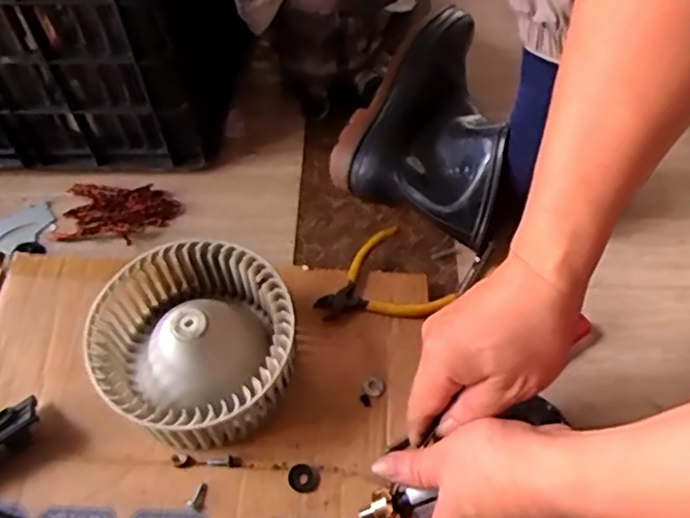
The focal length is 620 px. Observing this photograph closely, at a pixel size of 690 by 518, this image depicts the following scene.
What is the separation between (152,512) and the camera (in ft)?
1.433

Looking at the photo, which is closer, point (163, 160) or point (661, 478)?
point (661, 478)

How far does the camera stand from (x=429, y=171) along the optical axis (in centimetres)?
56.8

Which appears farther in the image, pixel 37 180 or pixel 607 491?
pixel 37 180

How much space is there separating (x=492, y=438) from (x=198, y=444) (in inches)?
8.88

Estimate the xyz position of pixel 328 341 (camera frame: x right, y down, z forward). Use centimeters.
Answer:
(-1.3, 6.7, 50.8)

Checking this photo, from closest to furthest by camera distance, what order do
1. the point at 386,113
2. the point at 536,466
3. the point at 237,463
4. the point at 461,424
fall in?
the point at 536,466 < the point at 461,424 < the point at 237,463 < the point at 386,113

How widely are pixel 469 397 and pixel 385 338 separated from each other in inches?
6.24

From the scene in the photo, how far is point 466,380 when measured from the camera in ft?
1.179

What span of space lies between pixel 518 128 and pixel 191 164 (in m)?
0.333

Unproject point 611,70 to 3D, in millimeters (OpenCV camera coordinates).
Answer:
(139, -99, 325)

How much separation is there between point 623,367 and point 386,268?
21.6 centimetres

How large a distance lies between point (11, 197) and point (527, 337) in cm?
53.7

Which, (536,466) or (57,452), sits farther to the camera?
(57,452)

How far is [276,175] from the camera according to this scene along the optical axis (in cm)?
65.4

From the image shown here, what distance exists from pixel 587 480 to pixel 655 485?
0.032 meters

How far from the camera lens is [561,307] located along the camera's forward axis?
344 millimetres

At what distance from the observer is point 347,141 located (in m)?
0.591

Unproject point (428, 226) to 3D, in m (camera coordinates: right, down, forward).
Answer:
(0.081, -0.032, 0.607)

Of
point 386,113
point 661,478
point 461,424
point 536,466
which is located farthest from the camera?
point 386,113

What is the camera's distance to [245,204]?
632 millimetres

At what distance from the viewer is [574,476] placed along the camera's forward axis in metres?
0.294

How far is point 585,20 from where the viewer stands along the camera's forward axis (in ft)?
1.108
